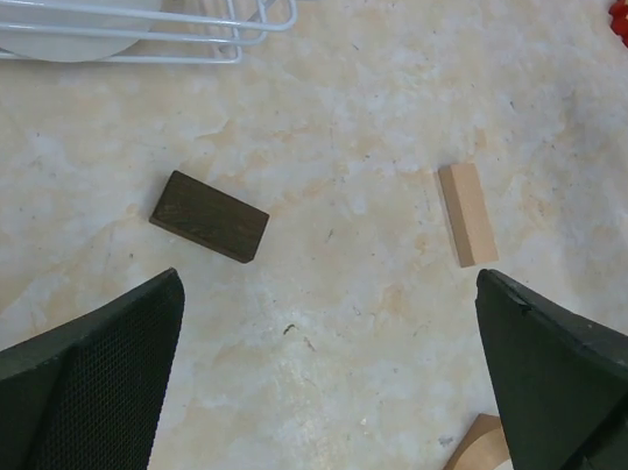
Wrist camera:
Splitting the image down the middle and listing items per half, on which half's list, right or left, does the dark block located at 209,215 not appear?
right
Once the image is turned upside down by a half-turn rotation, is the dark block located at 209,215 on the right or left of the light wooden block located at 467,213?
right
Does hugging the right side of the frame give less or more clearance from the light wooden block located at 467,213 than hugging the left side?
less
